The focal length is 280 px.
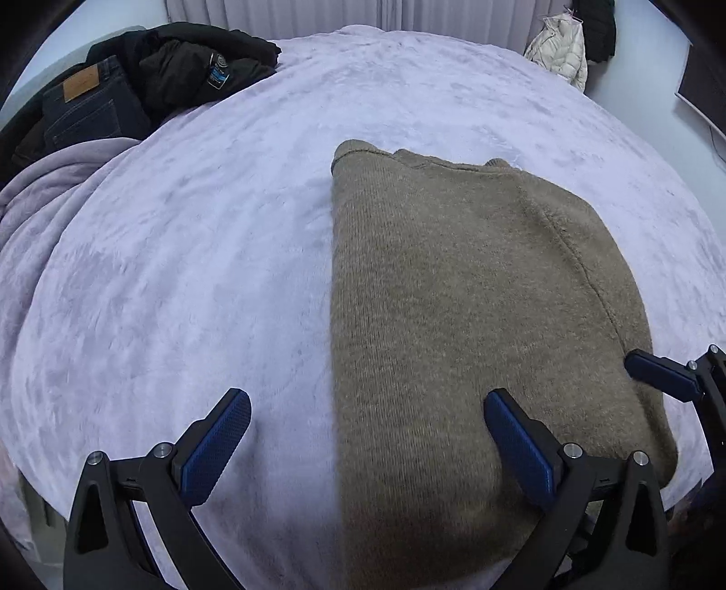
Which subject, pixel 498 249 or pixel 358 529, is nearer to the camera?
pixel 358 529

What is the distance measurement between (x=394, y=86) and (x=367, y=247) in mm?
413

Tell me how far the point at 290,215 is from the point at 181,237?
0.103 metres

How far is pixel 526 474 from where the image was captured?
6.8cm

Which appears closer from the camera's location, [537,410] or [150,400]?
[537,410]

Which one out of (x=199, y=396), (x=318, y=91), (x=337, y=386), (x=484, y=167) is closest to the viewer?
(x=337, y=386)

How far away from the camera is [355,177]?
173mm

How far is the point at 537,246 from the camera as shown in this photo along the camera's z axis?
0.147 meters

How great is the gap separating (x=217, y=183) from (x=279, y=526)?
300mm

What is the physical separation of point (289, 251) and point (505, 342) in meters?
0.147

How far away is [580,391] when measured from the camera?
9.7cm

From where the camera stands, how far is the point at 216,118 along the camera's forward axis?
0.352 meters

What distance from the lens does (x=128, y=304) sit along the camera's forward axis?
0.164m

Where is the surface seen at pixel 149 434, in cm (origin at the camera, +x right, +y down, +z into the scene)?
(-12.9, 7.5, 11.9)

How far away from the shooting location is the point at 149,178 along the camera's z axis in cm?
26.7

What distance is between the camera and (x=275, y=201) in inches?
8.60

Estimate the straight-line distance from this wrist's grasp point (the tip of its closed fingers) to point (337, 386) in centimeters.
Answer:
2.4

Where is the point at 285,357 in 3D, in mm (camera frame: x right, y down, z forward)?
(-44, 26, 147)

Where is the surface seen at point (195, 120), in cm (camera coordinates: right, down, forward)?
(-31.9, -35.6, 36.5)

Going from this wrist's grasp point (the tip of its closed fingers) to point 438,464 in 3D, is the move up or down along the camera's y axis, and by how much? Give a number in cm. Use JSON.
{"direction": "down", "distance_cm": 2.0}

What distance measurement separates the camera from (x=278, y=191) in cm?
22.6

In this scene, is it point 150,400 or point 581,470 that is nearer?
point 581,470

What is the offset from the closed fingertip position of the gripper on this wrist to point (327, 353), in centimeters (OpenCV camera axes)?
(-2.0, -1.2, 1.7)

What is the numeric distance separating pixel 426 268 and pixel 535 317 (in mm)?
60

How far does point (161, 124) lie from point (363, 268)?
0.632m

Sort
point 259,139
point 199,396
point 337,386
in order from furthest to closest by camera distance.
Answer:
point 259,139 → point 199,396 → point 337,386

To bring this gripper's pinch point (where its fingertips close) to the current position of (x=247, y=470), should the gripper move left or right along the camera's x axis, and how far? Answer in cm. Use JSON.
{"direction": "left", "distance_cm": 6.0}
